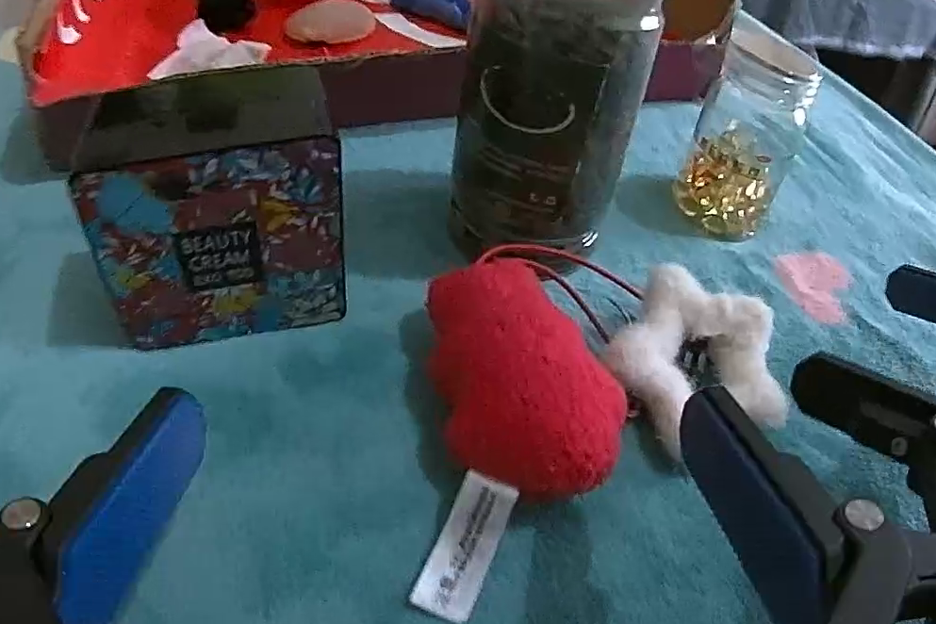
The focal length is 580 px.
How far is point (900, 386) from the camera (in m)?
0.10
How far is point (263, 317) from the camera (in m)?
0.16
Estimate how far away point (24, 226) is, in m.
0.19
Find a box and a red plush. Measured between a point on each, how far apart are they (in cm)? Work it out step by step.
Box: at (216, 233), depth ≈ 13.8 cm
Red plush: at (535, 412), depth ≈ 12.3 cm
Difference across the image ≈ 8.7 cm
Depth difference = 13.8 - 12.3 = 1.5 cm
Total distance = √(difference across the image² + depth difference²) = √(8.7² + 1.5²) = 8.8 cm
